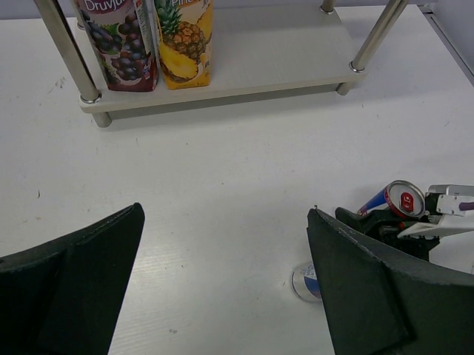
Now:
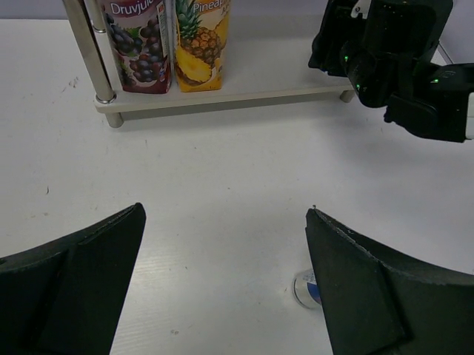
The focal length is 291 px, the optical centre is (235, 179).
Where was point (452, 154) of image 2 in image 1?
[451, 137]
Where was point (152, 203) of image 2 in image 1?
[146, 202]
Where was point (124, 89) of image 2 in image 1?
[109, 88]
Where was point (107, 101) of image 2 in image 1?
[93, 101]
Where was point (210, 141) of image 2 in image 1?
[202, 136]
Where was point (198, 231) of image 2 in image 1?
[192, 229]
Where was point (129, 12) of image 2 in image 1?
[104, 8]
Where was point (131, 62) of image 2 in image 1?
[112, 60]
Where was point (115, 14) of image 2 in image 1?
[90, 11]
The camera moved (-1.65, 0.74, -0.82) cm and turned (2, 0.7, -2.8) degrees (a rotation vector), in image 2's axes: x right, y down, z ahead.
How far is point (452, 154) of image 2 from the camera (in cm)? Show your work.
In image 1: (451, 137)
Lens distortion: small
Without the rotation = (451, 137) rotated by (-2, -0.7, 2.8) degrees = (446, 158)
Shift in x = 446 - 452 = -6 px, too small to triangulate
Depth by eye ≈ 57.6 cm
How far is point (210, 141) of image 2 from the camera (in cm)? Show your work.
In image 1: (202, 136)
Lens distortion: small
Without the rotation = (202, 136) rotated by (-2, -0.7, 2.8) degrees = (200, 145)
Shift in x = 200 - 210 = -10 px
Pixels from centre = 200 - 235 = -35 px
Depth = (focal length * move right - pixels from centre * move ahead) / shift = (291 * (-1.65) - (-35) * (-0.82)) / (-10) = (-480.15 - 28.7) / (-10) = -508.85 / (-10) = 50.9 cm
